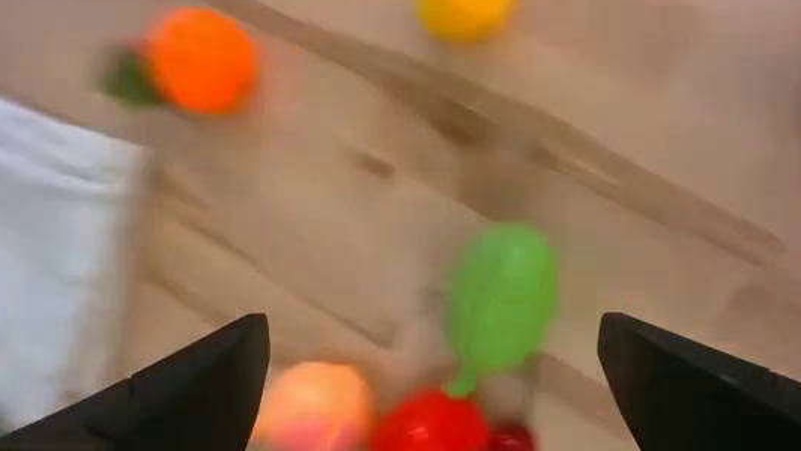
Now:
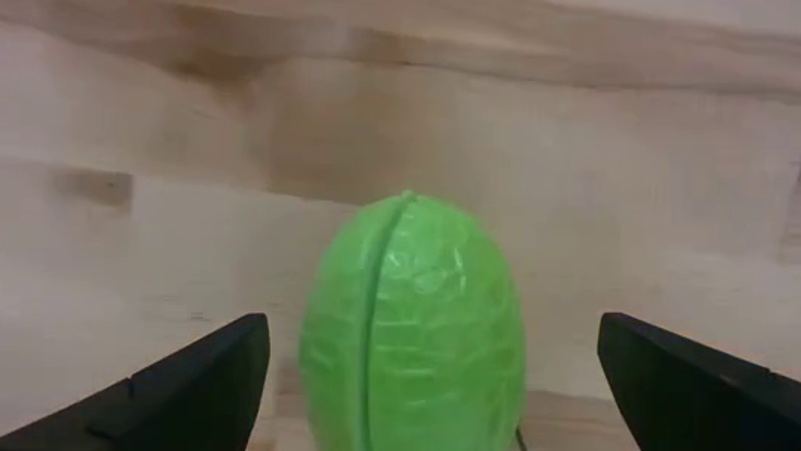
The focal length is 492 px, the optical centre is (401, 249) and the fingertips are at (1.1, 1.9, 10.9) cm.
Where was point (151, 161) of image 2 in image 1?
[408, 166]
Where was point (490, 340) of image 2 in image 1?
[538, 310]
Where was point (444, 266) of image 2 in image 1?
[530, 273]
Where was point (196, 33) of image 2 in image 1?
[451, 114]
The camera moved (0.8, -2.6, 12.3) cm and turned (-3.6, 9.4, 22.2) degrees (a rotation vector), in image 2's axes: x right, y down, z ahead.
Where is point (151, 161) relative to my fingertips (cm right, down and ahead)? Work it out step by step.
In image 1: (408, 166)
Lens distortion: small
With the camera's turn undone = (408, 166) rotated by (3.6, -9.4, -22.2) degrees = (289, 152)
Shift in x = 289 - 151 = 138 px
Pixels from centre = 289 - 401 = -112 px
Depth = (focal length * move right - pixels from centre * move ahead) / shift = (492 * 0.8 - (-112) * 12.3) / 138 = (393.6 - (-1377.6)) / 138 = 1771.2 / 138 = 12.8 cm
Right of the camera = (x - centre x) * depth / focal length = (151 - 401) * 12.8 / 492 = -6.5 cm
Down from the camera = (y - centre y) * depth / focal length = (161 - 249) * 12.8 / 492 = -2.3 cm
Offset = (right, down, depth) - fingertips = (-6.5, -2.3, 12.8) - (1.1, 1.9, 10.9) = (-7.6, -4.2, 1.9) cm
Between the fingers? no
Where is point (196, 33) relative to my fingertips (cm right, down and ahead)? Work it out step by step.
In image 1: (451, 114)
Lens distortion: small
With the camera's turn undone = (451, 114) rotated by (3.6, -9.4, -22.2) degrees = (310, 86)
Shift in x = 310 - 196 = 114 px
Pixels from centre = 310 - 401 = -91 px
Depth = (focal length * move right - pixels from centre * move ahead) / shift = (492 * 0.8 - (-91) * 12.3) / 114 = (393.6 - (-1119.3)) / 114 = 1512.9 / 114 = 13.3 cm
Right of the camera = (x - centre x) * depth / focal length = (196 - 401) * 13.3 / 492 = -5.5 cm
Down from the camera = (y - centre y) * depth / focal length = (33 - 249) * 13.3 / 492 = -5.8 cm
Offset = (right, down, depth) - fingertips = (-5.5, -5.8, 13.3) - (1.1, 1.9, 10.9) = (-6.6, -7.7, 2.4) cm
Between the fingers? no
